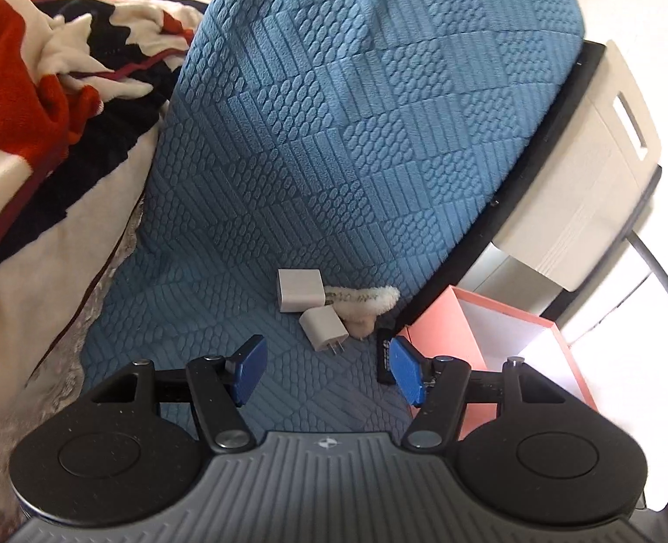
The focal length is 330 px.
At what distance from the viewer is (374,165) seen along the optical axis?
330 millimetres

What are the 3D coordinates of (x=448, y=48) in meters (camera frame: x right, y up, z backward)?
(0.116, 0.222, -0.254)

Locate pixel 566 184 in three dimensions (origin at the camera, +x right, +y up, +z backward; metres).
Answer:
(0.322, 0.119, -0.355)

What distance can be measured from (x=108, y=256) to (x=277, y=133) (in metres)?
0.201

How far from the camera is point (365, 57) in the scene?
0.852 ft

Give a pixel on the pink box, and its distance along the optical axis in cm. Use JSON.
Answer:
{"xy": [442, 336], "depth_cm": 37.8}

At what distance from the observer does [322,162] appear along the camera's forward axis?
0.324 m

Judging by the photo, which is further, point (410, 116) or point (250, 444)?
point (410, 116)

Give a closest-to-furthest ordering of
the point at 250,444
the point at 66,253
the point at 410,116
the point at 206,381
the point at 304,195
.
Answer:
1. the point at 250,444
2. the point at 206,381
3. the point at 66,253
4. the point at 410,116
5. the point at 304,195

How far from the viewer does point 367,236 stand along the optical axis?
1.278 feet

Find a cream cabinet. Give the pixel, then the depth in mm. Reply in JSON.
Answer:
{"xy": [591, 166], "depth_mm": 339}

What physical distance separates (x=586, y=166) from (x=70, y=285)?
1.943 ft

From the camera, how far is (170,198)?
0.319m

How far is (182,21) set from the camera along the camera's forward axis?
37.8 centimetres

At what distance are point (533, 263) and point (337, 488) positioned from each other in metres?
0.496

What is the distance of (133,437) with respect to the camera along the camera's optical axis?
0.175ft

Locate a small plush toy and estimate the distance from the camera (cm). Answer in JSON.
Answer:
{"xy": [365, 303], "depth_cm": 39.3}

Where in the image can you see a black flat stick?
[385, 356]

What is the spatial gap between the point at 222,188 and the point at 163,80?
0.503 ft

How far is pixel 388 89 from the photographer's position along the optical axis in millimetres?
282
